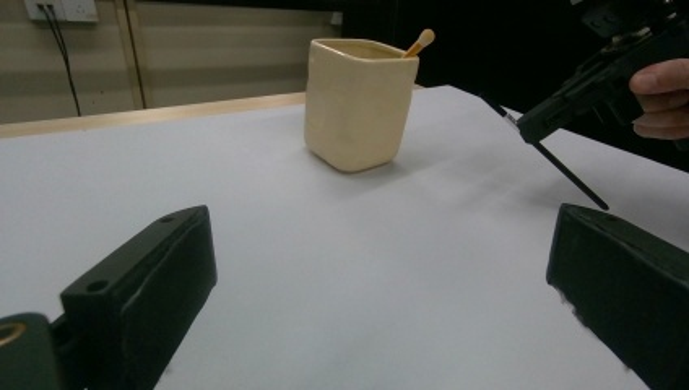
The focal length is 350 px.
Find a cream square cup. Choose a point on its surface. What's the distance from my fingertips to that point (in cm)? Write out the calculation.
Where the fingertips would meet: pixel (375, 218), depth ≈ 11.4 cm
Cream square cup: pixel (363, 77), depth ≈ 29.1 cm
Ahead = object depth - fingertip depth = 29.1 - 11.4 = 17.7 cm
Right of the fingertips ≈ 0.5 cm
Down from the fingertips ≈ -10.5 cm
Distance = √(ahead² + right² + down²) = √(17.7² + 0.5² + (-10.5)²) = 20.6 cm
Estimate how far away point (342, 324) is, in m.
0.202
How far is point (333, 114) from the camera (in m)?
0.319
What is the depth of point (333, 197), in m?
0.312
